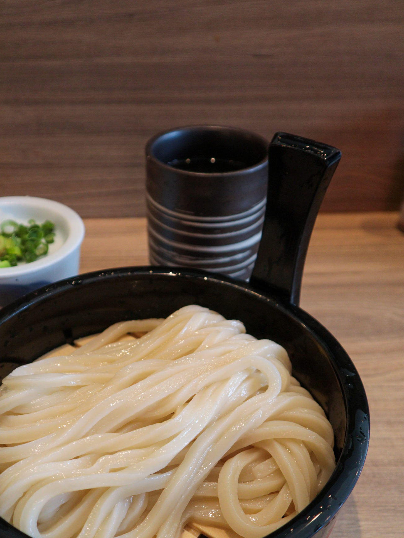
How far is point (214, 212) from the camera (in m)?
0.448
